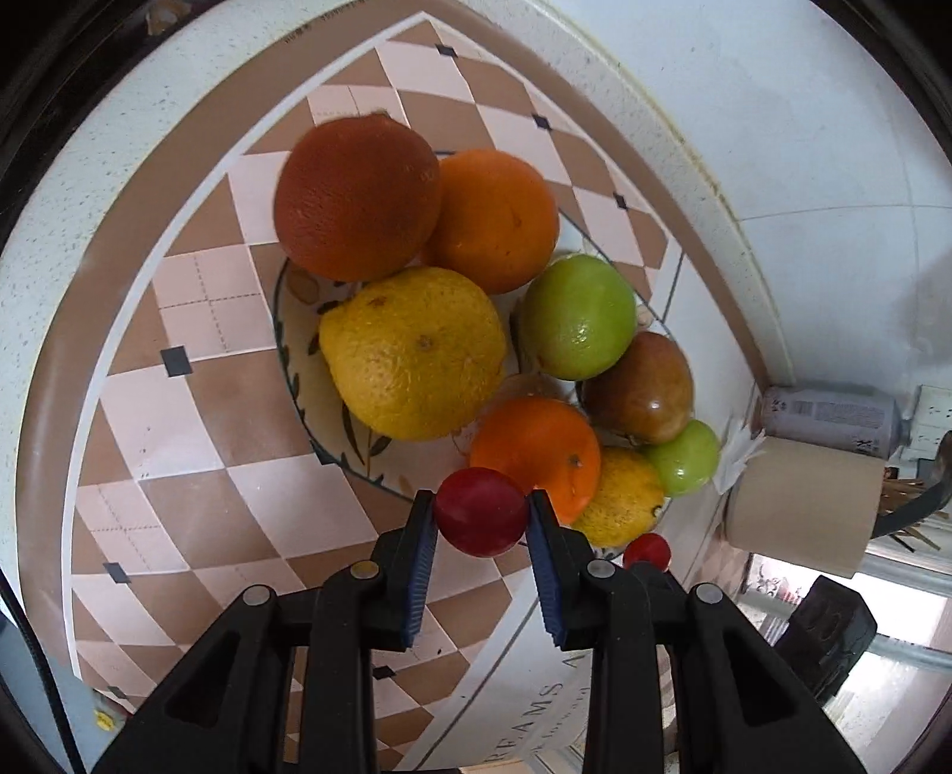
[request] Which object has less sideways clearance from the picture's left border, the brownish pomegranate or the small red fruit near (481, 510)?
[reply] the small red fruit
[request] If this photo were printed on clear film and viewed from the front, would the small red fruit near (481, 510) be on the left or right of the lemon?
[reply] left
